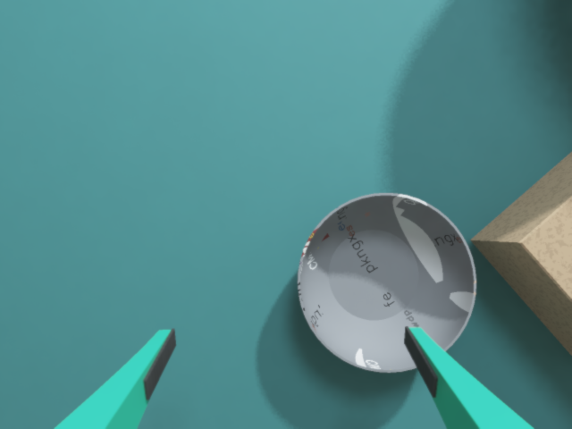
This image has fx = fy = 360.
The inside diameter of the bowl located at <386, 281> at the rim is 9.2 cm.
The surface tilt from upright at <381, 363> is 9 degrees.
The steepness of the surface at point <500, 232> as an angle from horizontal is 90 degrees.
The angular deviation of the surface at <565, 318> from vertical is 0 degrees.
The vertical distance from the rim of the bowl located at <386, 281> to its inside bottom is 2.9 cm.
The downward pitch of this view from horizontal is 87 degrees.
